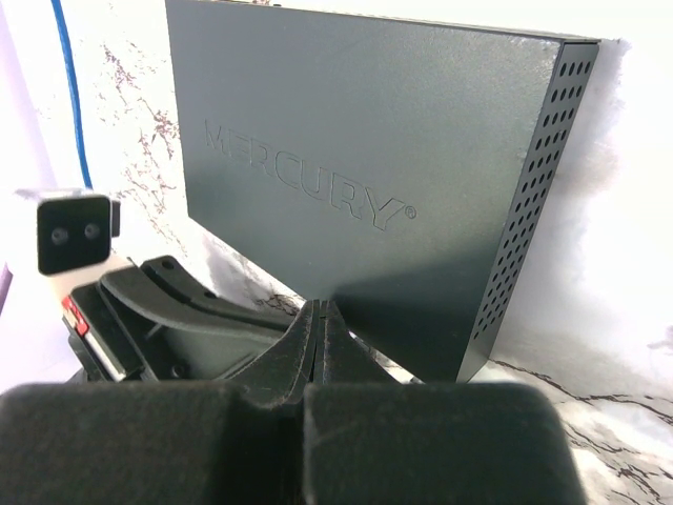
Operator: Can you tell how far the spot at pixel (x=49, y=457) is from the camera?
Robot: ~0.030 m.
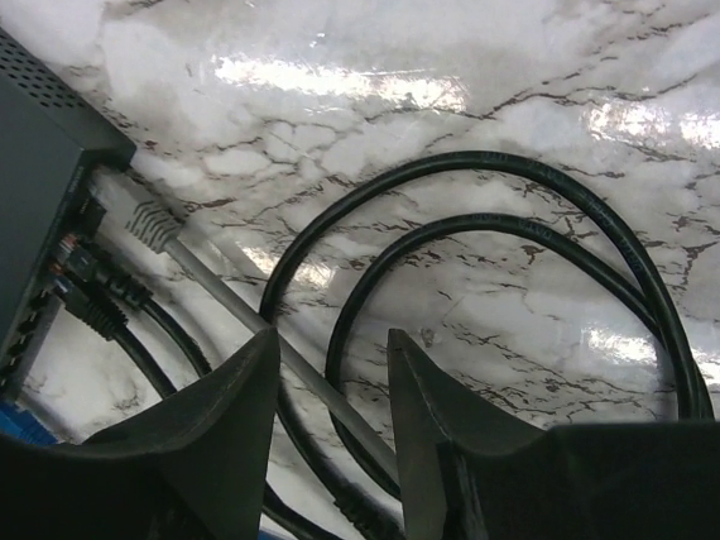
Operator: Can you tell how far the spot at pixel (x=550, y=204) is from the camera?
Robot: ~0.141 m.
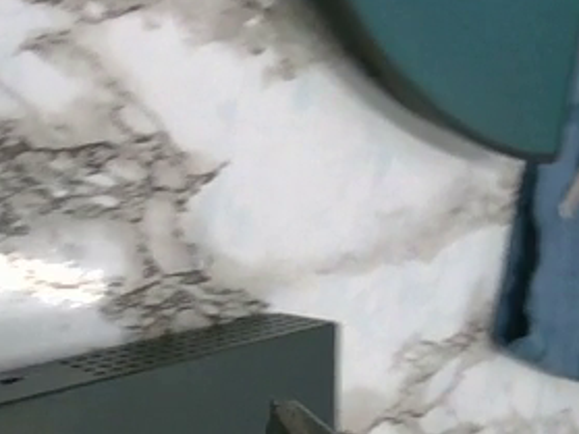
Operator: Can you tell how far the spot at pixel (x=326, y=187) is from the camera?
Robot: ~0.282 m.
